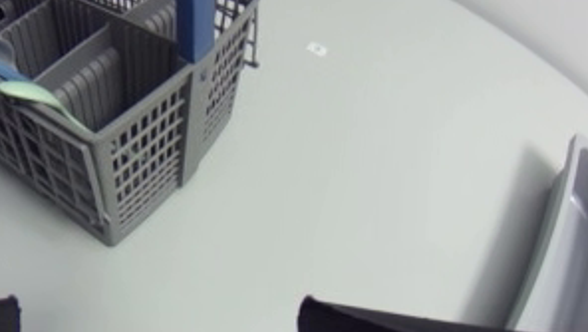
The distance from the camera to point [374, 28] is 48.2 cm.
When point [430, 22] and point [426, 96] are compared by distance to the camera, the closer is point [426, 96].
The camera is separated from point [225, 213] by 30.3 cm.
Comparing point [475, 148] and point [211, 84], the more distant object is point [475, 148].
The distance of point [426, 96] from point [430, 22] is about 14.5 cm.
The distance from point [34, 291] to point [475, 148] is 38.8 cm.
